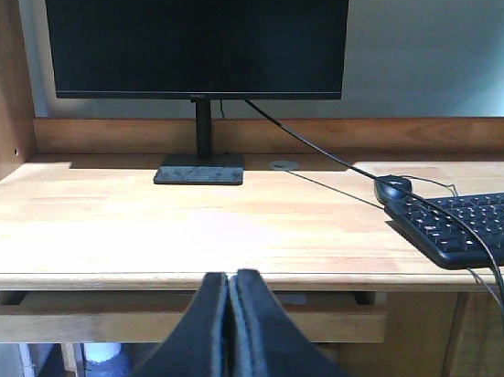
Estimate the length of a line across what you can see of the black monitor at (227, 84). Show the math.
True size ~ 53.0 cm
Edges: (55, 84), (342, 84)
Size in the image = 342 - 55 = 287 px
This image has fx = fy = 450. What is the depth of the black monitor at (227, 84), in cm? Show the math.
Depth = focal length * true size / size in the image = 450 * 53.0 / 287 = 83.1 cm
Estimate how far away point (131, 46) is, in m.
0.823
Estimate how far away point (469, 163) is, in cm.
97.1
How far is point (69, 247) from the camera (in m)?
0.629
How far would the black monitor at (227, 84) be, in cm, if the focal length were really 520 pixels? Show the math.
Depth = focal length * true size / size in the image = 520 * 53.0 / 287 = 96.0 cm
